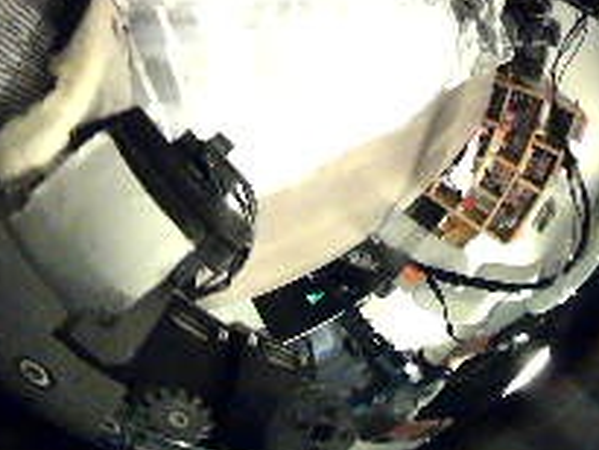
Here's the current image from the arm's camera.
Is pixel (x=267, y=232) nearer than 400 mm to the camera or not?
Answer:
yes
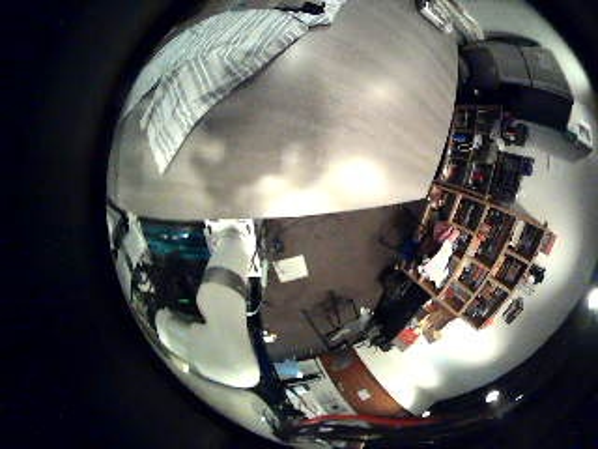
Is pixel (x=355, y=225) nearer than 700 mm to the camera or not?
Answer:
no
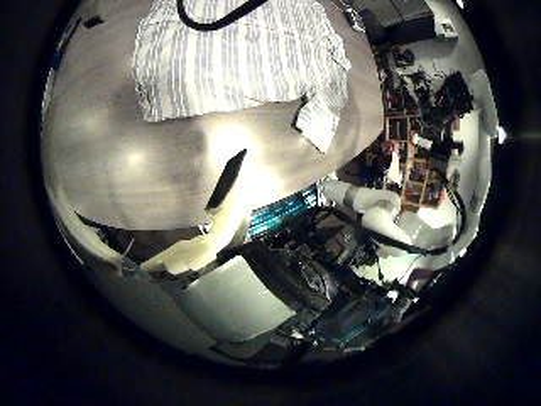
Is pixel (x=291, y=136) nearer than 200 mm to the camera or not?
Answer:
no
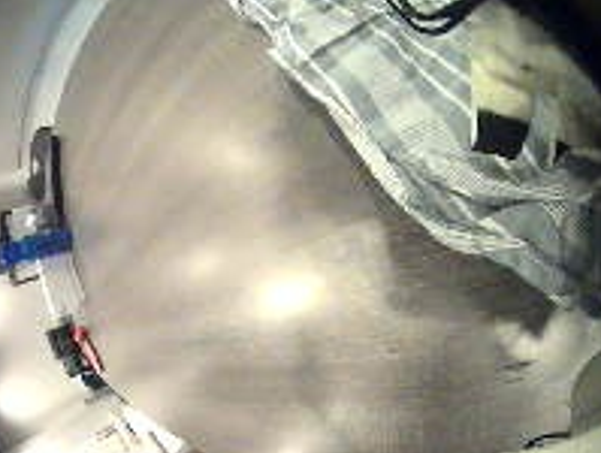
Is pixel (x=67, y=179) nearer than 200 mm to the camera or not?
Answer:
no
